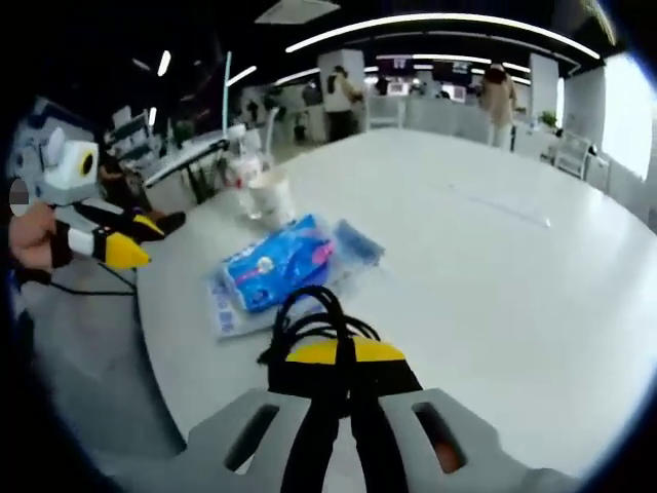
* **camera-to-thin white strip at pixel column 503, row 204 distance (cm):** 34
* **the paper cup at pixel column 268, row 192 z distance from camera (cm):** 31
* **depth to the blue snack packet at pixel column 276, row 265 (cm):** 25
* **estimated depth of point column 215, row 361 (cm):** 17
